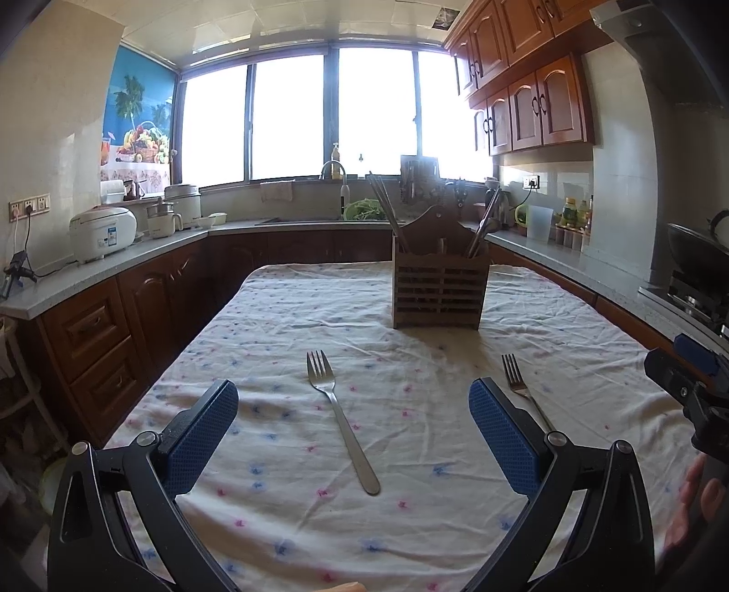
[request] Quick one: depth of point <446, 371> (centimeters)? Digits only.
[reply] 31.5
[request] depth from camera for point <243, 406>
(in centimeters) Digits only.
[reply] 25.4
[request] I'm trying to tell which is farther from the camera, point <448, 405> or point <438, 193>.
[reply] point <438, 193>
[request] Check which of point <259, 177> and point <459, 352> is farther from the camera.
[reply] point <259, 177>
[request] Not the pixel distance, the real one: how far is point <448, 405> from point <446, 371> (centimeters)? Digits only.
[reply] 6.1
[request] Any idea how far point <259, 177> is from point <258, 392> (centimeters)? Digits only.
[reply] 209.1
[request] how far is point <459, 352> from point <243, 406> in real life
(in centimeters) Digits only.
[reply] 27.4
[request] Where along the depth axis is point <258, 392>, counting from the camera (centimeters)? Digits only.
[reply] 27.8
